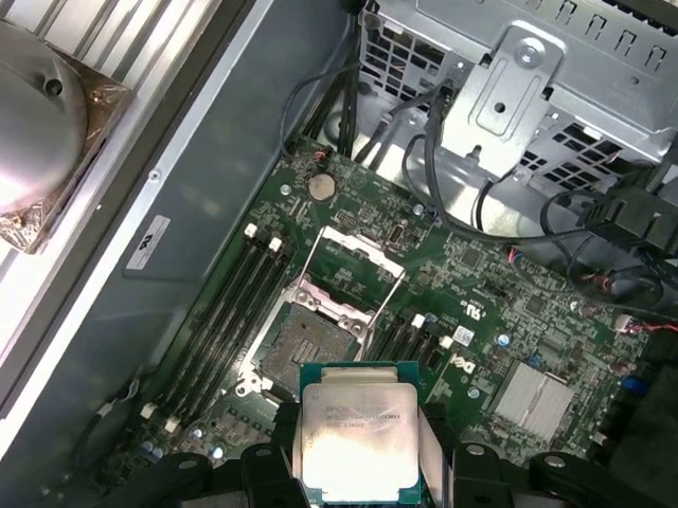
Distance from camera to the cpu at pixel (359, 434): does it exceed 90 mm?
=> yes
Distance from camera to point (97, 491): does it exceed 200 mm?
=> yes
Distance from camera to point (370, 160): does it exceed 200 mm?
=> yes
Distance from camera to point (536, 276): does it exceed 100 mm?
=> yes
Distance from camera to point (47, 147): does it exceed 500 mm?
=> no
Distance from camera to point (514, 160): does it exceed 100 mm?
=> yes
